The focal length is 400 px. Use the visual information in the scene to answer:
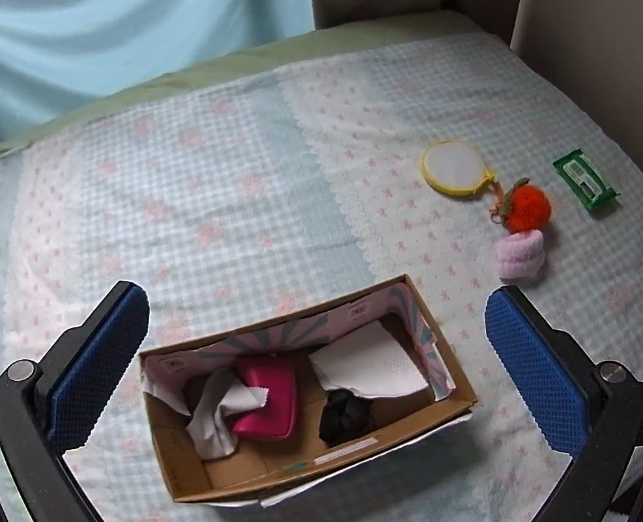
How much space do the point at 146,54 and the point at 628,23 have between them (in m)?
1.197

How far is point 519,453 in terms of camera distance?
408mm

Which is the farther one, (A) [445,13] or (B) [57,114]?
(B) [57,114]

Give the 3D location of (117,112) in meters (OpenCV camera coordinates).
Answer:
(-0.426, -0.288, 0.711)

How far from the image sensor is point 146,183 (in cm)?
63.7

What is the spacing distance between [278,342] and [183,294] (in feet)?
0.557

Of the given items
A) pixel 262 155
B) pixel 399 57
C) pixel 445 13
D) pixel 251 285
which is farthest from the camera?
pixel 445 13

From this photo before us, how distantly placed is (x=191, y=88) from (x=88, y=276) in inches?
17.11

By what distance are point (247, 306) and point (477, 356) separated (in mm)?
307

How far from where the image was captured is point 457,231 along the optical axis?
22.19 inches

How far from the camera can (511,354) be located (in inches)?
3.91

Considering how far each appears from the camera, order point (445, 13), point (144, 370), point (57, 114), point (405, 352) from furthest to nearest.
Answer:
point (57, 114) > point (445, 13) > point (405, 352) > point (144, 370)

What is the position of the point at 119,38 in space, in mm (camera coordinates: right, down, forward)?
(-536, -552, 829)

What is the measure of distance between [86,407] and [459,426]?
452mm

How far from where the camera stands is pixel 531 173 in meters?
0.593

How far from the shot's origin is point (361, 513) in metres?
0.397

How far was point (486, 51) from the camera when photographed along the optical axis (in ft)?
2.425

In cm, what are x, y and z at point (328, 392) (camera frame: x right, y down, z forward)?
(0.8, 16.2, 47.1)

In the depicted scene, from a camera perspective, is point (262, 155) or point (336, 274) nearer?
point (336, 274)

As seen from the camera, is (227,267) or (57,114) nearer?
(227,267)

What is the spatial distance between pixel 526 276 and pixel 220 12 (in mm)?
955

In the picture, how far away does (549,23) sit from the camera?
0.758 m

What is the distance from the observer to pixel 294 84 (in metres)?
0.718
